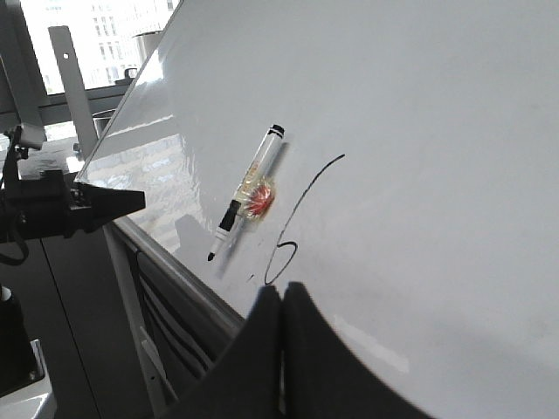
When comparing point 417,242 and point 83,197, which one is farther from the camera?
point 83,197

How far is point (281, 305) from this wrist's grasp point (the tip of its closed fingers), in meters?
0.02

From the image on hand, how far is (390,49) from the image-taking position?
35.1 cm

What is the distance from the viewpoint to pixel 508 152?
0.24 m

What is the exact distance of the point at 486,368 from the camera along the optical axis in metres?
0.21

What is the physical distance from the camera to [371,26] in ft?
1.25

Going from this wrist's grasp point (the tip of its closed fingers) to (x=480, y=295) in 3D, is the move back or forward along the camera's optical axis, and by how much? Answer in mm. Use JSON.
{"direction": "forward", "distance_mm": 108}

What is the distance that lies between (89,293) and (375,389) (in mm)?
1123

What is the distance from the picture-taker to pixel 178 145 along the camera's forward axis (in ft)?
1.98

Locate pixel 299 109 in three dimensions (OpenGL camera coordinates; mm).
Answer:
(16, 88, -413)

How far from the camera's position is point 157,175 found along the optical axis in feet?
2.02

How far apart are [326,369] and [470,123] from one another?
238mm

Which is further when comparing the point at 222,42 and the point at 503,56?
the point at 222,42

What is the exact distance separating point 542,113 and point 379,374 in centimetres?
17.3

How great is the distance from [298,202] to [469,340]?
17.6 cm

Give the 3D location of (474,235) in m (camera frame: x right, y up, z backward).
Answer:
(0.107, -0.019, -0.240)

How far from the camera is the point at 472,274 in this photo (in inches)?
9.16

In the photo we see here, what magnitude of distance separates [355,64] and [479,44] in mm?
113

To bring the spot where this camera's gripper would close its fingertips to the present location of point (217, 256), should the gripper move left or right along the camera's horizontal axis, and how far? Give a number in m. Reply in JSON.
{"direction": "left", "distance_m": 0.063}

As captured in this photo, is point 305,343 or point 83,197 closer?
point 305,343

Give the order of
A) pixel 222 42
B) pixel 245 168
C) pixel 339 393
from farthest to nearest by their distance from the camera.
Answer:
pixel 222 42 > pixel 245 168 > pixel 339 393

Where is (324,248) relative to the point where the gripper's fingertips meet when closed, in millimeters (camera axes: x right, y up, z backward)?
(30, -4, -199)

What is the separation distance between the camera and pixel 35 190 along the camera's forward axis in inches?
16.54

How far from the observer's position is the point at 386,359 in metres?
0.25

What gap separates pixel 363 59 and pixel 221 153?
7.90 inches

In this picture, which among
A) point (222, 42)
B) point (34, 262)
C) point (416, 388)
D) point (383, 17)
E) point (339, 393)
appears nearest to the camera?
point (339, 393)

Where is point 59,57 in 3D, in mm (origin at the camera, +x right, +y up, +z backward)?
(-437, 281, -846)
